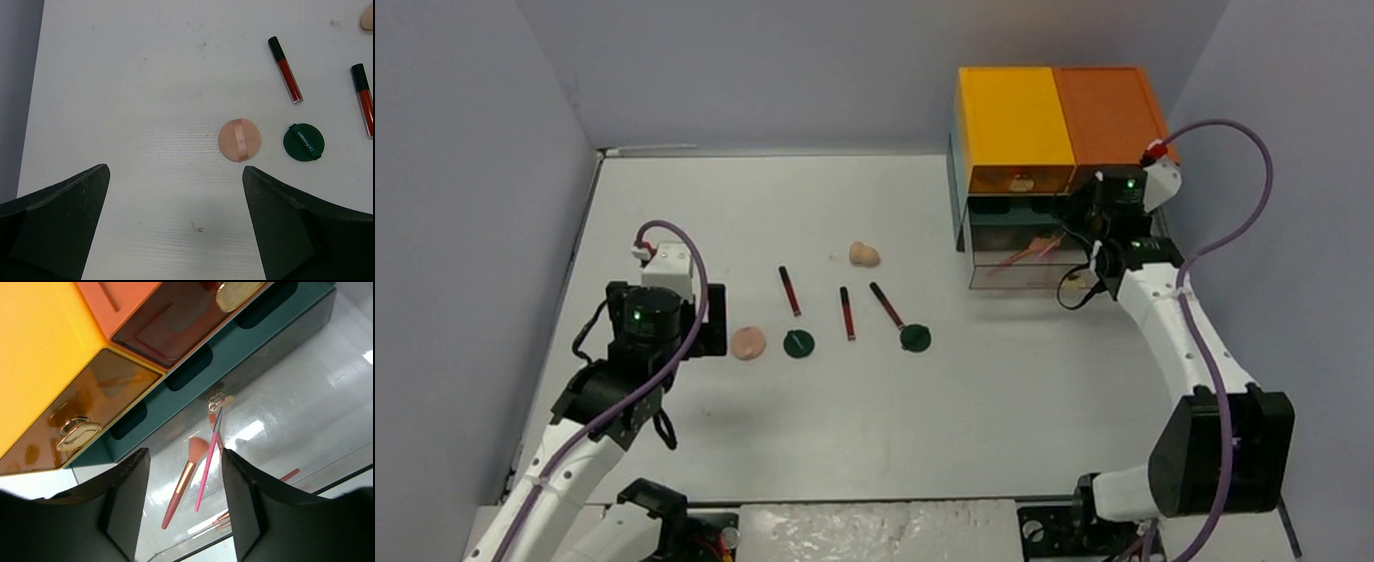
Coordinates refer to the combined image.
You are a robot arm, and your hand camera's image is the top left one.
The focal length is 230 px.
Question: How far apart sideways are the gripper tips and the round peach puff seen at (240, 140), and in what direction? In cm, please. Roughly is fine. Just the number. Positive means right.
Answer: +8

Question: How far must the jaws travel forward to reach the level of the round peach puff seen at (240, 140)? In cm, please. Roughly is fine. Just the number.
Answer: 12

